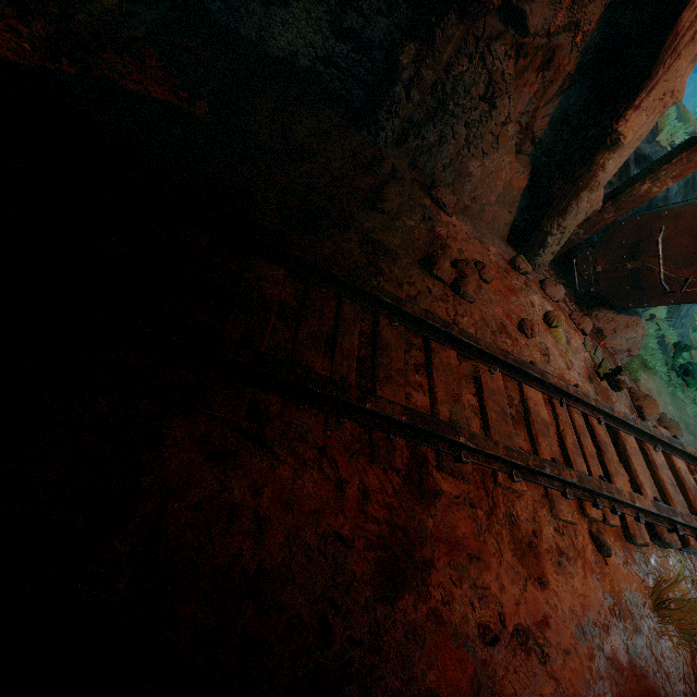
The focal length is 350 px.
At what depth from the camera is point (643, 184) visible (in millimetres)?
3387

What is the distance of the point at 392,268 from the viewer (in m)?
2.35

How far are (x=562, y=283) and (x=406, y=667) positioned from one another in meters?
4.37

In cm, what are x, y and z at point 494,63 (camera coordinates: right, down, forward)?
(113, -219, 268)

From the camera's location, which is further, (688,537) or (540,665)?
(688,537)

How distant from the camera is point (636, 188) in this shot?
3430 mm

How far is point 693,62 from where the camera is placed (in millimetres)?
2355

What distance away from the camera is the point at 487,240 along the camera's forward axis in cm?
320

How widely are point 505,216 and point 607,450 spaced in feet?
7.50

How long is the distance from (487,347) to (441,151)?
6.27ft

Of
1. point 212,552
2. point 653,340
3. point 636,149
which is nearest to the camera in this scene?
point 212,552

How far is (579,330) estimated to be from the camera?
11.9 feet

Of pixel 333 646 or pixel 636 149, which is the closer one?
pixel 333 646

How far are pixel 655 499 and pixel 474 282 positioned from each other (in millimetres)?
2089

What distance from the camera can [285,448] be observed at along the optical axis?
1.37m

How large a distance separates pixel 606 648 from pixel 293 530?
1.71m

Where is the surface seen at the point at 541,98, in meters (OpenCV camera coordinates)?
(1.56, -2.02, 2.82)

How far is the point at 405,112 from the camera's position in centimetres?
274

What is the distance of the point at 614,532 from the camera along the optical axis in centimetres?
222

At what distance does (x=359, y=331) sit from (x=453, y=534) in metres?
1.09

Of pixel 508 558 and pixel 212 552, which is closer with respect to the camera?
pixel 212 552

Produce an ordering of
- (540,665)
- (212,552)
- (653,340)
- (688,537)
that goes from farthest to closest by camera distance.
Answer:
(653,340)
(688,537)
(540,665)
(212,552)

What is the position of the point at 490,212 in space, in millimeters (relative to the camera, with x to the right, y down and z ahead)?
(1368, -1305, 3355)
